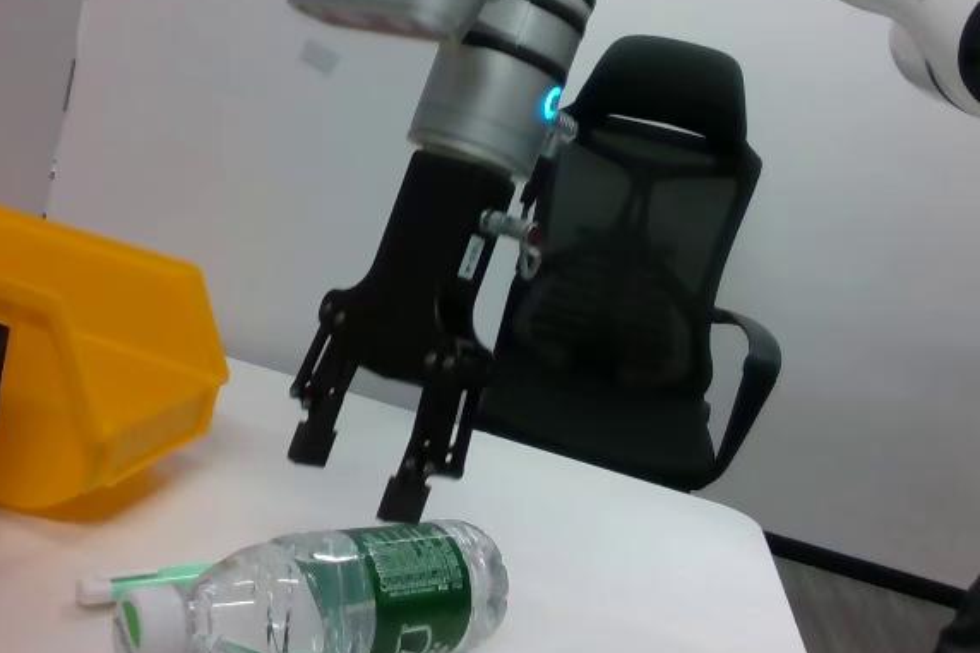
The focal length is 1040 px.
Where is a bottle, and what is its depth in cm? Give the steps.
Position in the image: (331, 593)
Edge pixels: (98, 590), (507, 590)
Apparent size = 507 - 98 = 409 px
Actual size ~ 18.3 cm
Depth = focal length * actual size / apparent size = 1040 * 18.3 / 409 = 46.5 cm
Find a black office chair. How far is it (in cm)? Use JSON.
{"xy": [638, 319], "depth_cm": 229.9}
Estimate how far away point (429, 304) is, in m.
0.47
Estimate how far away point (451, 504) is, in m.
0.68
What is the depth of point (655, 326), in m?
2.29
